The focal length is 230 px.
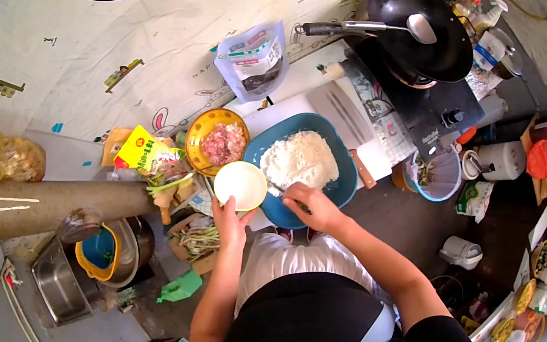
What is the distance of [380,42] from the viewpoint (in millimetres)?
535

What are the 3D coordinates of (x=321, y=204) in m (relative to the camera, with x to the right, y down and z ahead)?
(0.092, 0.063, 0.436)

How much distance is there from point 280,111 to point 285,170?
0.170m

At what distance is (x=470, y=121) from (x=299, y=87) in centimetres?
55.9

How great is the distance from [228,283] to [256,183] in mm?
220

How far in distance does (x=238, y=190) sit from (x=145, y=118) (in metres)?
0.310

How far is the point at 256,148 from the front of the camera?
0.611m

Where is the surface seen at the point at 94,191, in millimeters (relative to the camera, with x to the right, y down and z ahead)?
(-399, 45, 408)

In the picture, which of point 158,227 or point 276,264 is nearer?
point 276,264

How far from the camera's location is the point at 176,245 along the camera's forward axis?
3.898 feet

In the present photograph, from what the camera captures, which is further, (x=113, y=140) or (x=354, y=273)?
(x=113, y=140)

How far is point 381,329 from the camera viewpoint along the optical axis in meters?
0.216

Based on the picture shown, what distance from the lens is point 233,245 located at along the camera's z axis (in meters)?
0.421

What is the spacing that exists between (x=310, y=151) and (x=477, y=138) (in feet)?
4.221

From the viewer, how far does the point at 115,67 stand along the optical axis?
0.315m

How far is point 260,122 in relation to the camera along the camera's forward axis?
654mm

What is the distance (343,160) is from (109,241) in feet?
3.269

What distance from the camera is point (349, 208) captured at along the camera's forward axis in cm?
132.4

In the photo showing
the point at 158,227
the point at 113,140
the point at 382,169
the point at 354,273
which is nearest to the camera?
the point at 354,273

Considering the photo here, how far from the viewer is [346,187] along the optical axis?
0.575 m

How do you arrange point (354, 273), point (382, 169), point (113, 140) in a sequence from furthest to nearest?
point (382, 169) → point (113, 140) → point (354, 273)

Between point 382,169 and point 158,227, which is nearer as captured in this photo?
point 382,169

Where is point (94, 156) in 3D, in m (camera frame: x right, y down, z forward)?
(-0.482, -0.042, 0.495)
